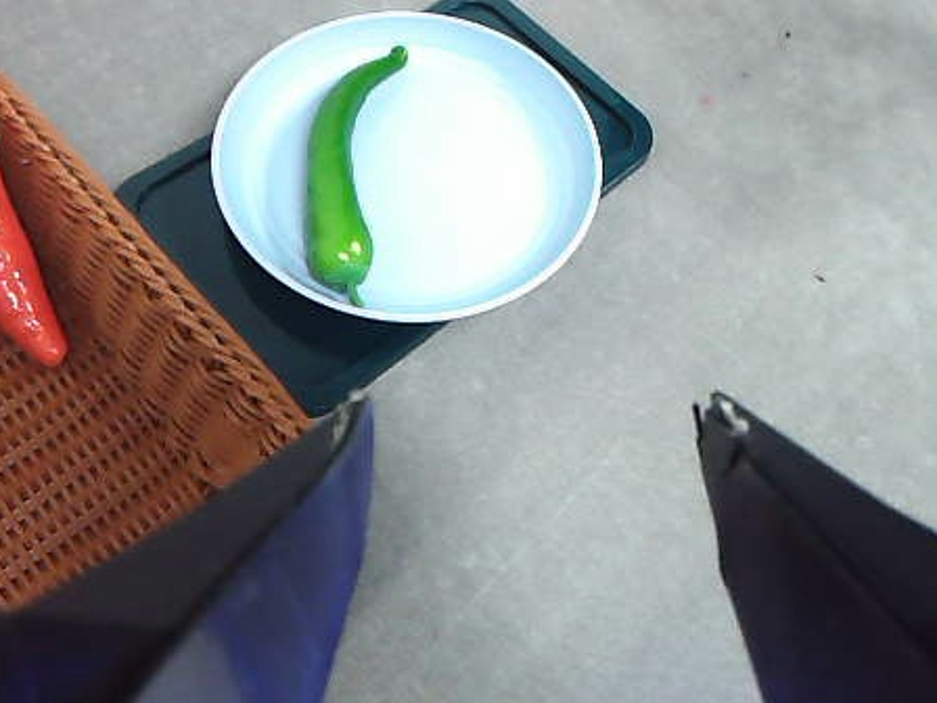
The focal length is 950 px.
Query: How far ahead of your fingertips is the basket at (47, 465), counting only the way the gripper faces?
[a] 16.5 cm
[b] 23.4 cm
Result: b
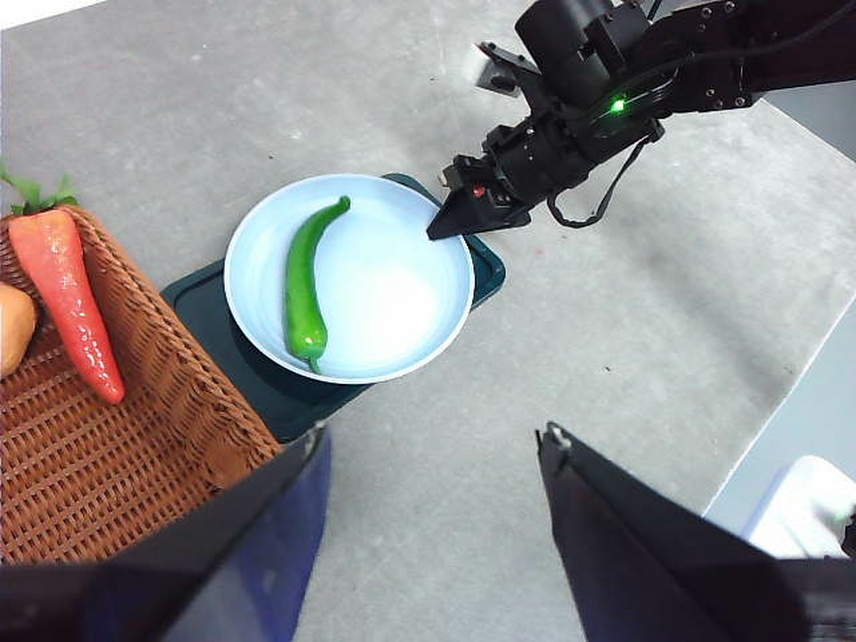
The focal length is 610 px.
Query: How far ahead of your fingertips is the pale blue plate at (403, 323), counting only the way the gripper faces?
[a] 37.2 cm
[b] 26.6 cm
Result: a
